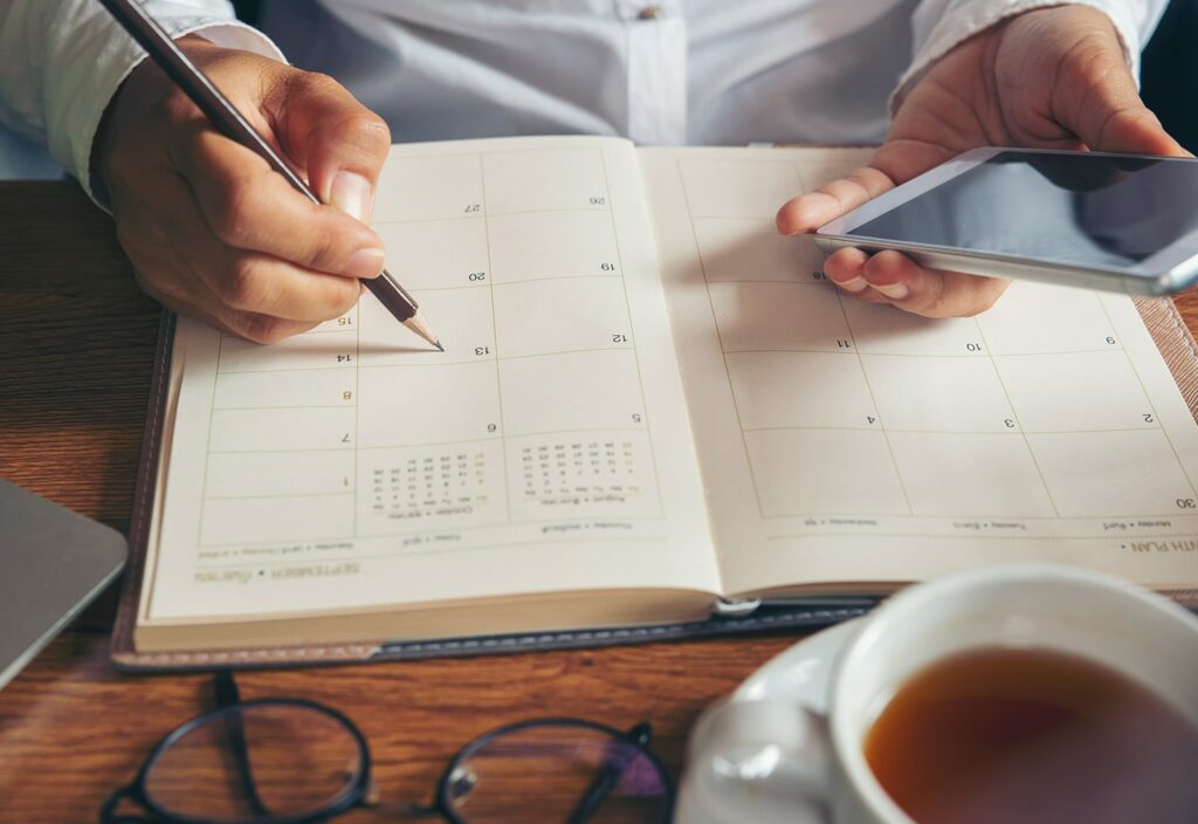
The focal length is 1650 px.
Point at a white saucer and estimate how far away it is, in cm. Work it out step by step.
Position in the image: (801, 670)
Edge pixels: (731, 701), (865, 619)
Apparent size = sqrt((865 - 731)^2 + (701 - 619)^2) = 157 px
Actual size: about 3.9 cm
Depth = focal length * actual size / apparent size = 1650 * 3.9 / 157 = 41.0 cm
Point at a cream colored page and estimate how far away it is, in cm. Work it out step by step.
Position in the image: (454, 420)
Edge pixels: (143, 612), (660, 287)
Apparent size = sqrt((660 - 143)^2 + (612 - 287)^2) = 611 px
Actual size: about 18.0 cm
Depth = focal length * actual size / apparent size = 1650 * 18.0 / 611 = 48.6 cm
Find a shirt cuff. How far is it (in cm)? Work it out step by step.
Position in the image: (115, 73)
Edge pixels: (50, 143), (235, 20)
Apparent size = sqrt((235 - 50)^2 + (143 - 20)^2) = 222 px
Actual size: about 7.4 cm
Depth = focal length * actual size / apparent size = 1650 * 7.4 / 222 = 55.0 cm
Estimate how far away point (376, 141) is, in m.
0.515
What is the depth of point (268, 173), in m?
0.486
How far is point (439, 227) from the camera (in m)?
0.553
